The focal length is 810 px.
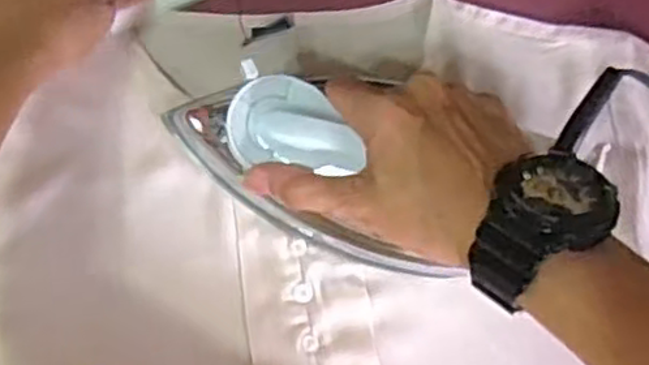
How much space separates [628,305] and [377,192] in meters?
0.113

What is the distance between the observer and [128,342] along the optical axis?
510 mm

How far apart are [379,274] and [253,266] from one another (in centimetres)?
7.9

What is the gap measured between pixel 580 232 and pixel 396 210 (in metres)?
0.078

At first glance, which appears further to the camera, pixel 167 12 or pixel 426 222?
pixel 167 12

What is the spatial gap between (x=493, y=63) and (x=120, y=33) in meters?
0.240

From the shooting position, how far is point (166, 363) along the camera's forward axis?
0.512 metres

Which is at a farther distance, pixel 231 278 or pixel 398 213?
pixel 231 278

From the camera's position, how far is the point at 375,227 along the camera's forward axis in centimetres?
39.3

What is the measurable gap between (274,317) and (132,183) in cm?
12.4

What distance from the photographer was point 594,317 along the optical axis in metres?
0.348

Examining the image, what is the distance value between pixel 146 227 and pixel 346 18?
18.7cm

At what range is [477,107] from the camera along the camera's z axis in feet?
1.328

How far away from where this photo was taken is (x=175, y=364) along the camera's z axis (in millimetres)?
513

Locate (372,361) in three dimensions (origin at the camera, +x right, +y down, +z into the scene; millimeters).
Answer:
(28, 111, 522)

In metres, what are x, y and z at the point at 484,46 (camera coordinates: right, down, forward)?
(0.101, -0.088, 0.540)

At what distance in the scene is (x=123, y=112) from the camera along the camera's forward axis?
1.672 ft

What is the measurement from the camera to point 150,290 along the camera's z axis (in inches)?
20.21

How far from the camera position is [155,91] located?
51.3 cm

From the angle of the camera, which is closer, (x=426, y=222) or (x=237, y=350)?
(x=426, y=222)

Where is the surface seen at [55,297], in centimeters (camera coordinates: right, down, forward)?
(-17.1, 7.4, 50.4)
